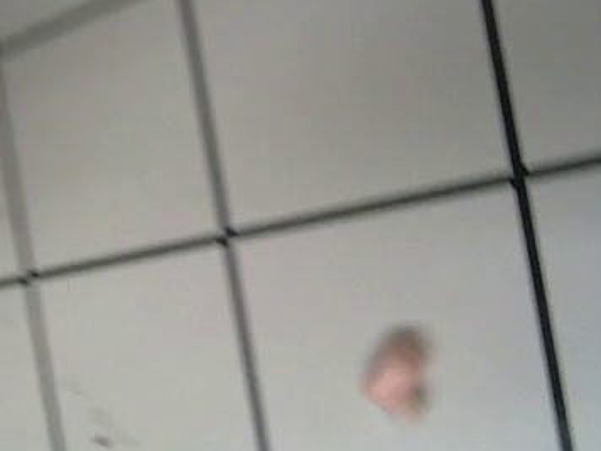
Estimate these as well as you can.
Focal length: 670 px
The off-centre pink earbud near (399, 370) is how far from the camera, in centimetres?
Somewhere near 22.2 centimetres.
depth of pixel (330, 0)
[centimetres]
Depth: 22.9 centimetres.
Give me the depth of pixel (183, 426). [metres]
0.252 metres from the camera.
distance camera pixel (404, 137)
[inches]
Looks like 8.7 inches.
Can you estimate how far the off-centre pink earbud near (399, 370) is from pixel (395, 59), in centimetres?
About 10.0 centimetres, straight-line.
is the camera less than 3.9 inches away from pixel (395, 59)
No
